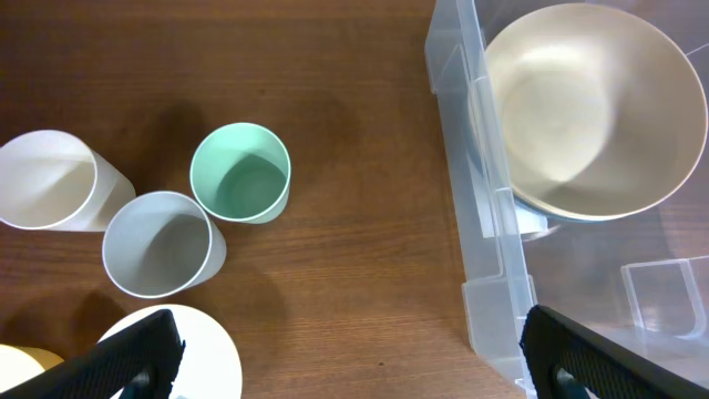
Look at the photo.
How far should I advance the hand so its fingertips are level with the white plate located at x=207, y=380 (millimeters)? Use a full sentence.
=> Along the tool axis, the white plate located at x=207, y=380 sits beyond the tool tip by 136mm.
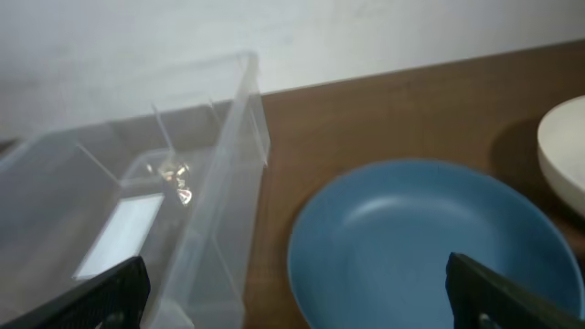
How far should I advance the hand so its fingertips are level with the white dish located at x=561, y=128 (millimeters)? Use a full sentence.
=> Along the tool axis, the white dish located at x=561, y=128 sits beyond the tool tip by 237mm.
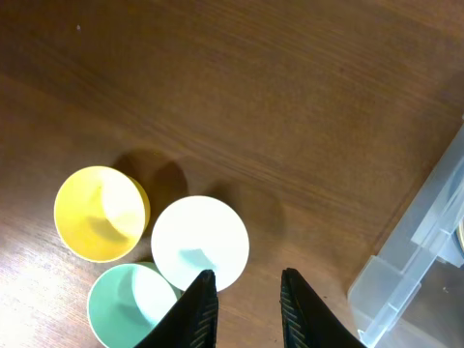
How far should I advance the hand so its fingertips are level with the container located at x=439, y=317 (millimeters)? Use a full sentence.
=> Along the tool axis, the container located at x=439, y=317 sits beyond the tool tip by 210mm.
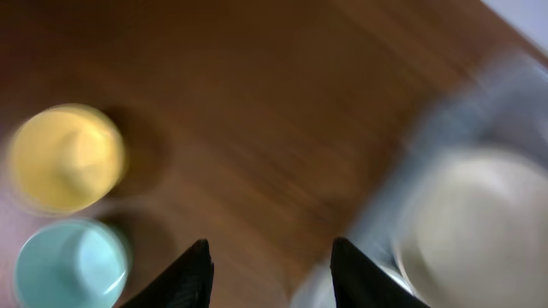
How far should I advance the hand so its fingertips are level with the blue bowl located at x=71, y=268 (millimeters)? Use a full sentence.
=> Along the tool axis, the blue bowl located at x=71, y=268 sits beyond the tool tip by 179mm.
